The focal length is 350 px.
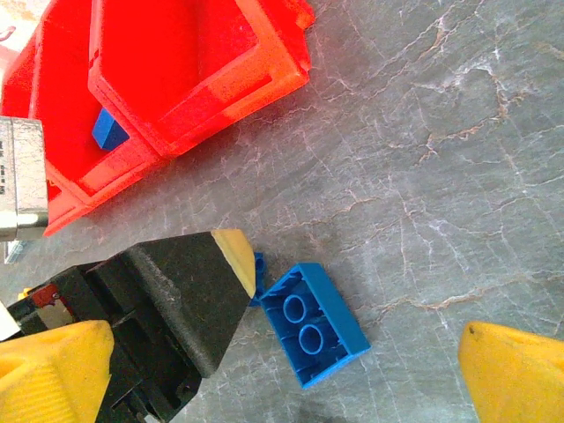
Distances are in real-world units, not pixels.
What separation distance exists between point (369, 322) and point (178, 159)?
20.0 cm

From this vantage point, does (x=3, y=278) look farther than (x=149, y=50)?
Yes

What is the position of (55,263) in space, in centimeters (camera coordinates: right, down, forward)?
(-28.4, 6.8, 42.2)

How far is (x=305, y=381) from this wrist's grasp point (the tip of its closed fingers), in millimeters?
77

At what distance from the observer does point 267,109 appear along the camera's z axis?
227 mm

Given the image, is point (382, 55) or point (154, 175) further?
point (154, 175)

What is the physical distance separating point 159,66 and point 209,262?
0.581 feet

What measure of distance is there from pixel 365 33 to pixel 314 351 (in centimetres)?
16.6

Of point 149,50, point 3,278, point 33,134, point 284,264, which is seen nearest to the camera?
point 33,134

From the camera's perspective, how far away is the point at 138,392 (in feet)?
0.38

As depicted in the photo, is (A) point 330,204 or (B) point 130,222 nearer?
(A) point 330,204

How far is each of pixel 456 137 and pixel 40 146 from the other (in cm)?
17.0

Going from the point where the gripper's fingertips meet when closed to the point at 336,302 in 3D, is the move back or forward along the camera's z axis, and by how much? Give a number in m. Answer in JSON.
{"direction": "forward", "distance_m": 0.069}

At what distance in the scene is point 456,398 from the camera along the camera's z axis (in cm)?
13.6

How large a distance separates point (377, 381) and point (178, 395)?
88mm

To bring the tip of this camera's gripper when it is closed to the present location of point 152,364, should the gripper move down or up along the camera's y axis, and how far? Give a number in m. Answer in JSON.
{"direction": "down", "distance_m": 0.020}

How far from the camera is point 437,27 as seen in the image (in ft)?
0.53

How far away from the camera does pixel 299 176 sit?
0.20 metres

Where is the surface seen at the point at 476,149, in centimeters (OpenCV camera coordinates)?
(8.1, -2.5, 14.5)

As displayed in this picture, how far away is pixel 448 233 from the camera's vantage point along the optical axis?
0.15 m

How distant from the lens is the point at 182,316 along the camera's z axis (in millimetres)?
126

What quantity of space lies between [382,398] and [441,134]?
0.401 feet

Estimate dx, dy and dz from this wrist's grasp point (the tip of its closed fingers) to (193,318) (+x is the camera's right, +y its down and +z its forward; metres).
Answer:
(-0.035, 0.006, 0.036)

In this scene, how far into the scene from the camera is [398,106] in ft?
0.56

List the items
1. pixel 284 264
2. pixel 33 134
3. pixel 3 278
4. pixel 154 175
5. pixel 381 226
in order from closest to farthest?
1. pixel 33 134
2. pixel 381 226
3. pixel 284 264
4. pixel 154 175
5. pixel 3 278

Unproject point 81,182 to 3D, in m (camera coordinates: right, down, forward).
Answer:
(-0.175, -0.022, 0.293)

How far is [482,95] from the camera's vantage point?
0.478 feet
